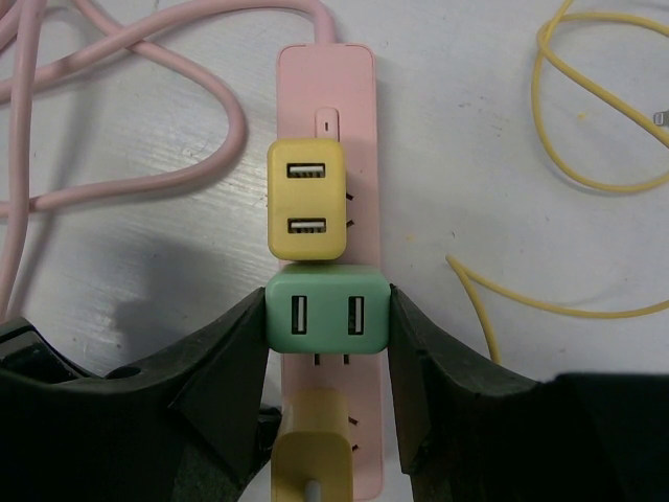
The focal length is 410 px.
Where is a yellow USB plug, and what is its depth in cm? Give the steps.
Pixel: (305, 167)
Opposite edges: (307, 139), (307, 259)
Span in the image = 259 - 139 = 120 px
Actual span ≈ 3.6 cm
Depth = focal length * actual span / span in the image = 410 * 3.6 / 120 = 12.3 cm
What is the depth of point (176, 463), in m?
0.068
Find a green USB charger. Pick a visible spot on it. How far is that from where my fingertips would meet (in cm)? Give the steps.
Where the fingertips would meet: pixel (328, 300), depth ≈ 14.9 cm
Green USB charger: pixel (326, 309), depth ≈ 12.6 cm
Ahead = object depth - fingertip depth = 12.6 - 14.9 = -2.3 cm
Right of the fingertips ≈ 0.0 cm
Down from the fingertips ≈ 0.0 cm
Straight-line distance = sqrt(ahead^2 + right^2 + down^2) = sqrt((-2.3)^2 + 0.0^2 + 0.0^2) = 2.3 cm
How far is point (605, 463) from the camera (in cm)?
3.0
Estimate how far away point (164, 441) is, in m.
0.063
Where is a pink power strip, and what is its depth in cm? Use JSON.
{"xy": [326, 83], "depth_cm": 17.2}
